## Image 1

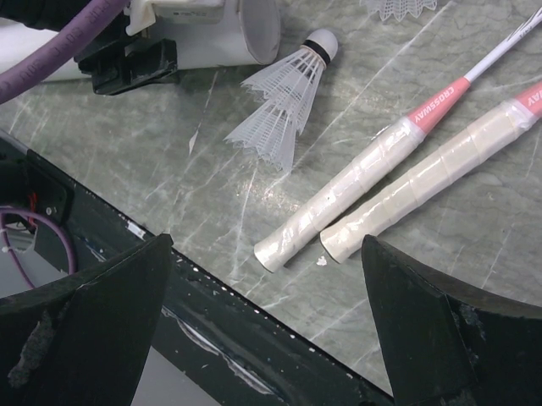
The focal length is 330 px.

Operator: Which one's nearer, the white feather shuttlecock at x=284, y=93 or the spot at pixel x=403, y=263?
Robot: the spot at pixel x=403, y=263
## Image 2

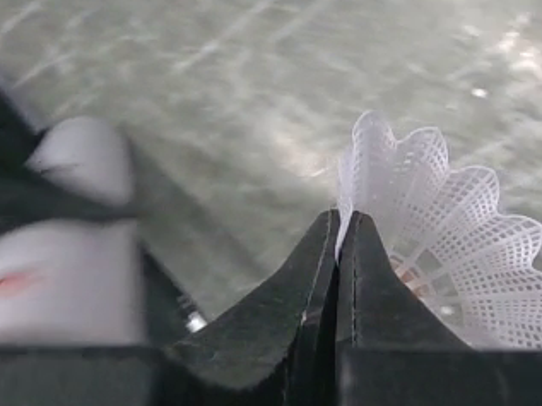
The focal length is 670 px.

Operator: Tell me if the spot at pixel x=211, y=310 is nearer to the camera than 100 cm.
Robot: yes
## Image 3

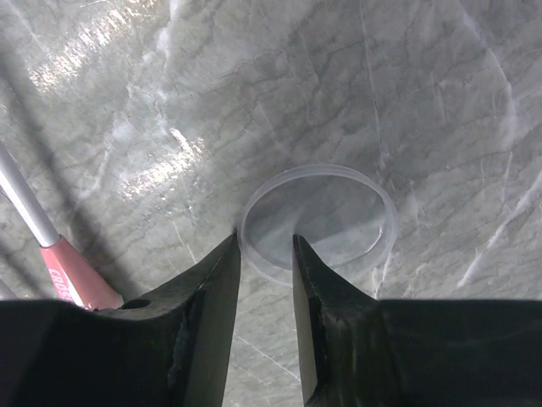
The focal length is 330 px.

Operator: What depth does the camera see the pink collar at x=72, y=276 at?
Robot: 13.7 cm
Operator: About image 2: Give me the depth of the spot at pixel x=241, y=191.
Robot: 51.0 cm
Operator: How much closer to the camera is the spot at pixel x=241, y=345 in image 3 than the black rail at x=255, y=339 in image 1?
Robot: 11.9 cm
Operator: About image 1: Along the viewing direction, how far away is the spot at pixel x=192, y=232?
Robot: 35.1 cm
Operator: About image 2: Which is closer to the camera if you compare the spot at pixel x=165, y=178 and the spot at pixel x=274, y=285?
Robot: the spot at pixel x=274, y=285
